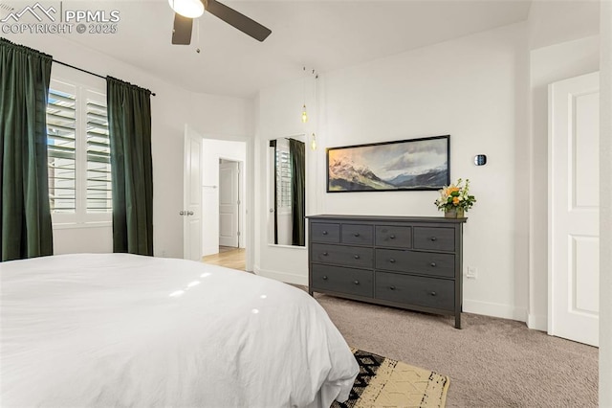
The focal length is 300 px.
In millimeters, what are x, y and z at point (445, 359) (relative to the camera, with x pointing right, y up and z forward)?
(976, -1090, 2121)

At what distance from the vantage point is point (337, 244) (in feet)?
10.6

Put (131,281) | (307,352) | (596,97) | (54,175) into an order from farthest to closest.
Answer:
(54,175)
(596,97)
(131,281)
(307,352)

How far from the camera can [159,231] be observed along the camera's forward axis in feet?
13.2

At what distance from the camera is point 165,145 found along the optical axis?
4117mm

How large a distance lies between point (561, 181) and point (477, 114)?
3.15ft

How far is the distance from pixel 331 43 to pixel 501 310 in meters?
3.16

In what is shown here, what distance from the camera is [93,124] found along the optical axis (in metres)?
3.27

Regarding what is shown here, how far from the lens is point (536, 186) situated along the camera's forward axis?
2684mm

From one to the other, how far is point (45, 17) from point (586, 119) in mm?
4679

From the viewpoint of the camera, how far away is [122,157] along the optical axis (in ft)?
11.3

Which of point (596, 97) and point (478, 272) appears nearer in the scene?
point (596, 97)

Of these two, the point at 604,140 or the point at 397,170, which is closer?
the point at 604,140

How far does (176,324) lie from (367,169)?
9.70 feet

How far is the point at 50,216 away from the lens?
283 centimetres

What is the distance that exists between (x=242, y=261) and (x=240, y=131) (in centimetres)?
236

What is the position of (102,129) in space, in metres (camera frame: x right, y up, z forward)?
(-2.25, 0.82, 3.35)

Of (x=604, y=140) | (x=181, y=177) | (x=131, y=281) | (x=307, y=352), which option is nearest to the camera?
(x=604, y=140)

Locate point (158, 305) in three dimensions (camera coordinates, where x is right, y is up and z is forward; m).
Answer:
(-0.55, -0.37, 1.12)

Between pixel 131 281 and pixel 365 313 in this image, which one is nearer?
pixel 131 281

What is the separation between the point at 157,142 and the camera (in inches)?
158

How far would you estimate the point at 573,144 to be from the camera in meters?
2.44

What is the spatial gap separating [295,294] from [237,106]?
403cm
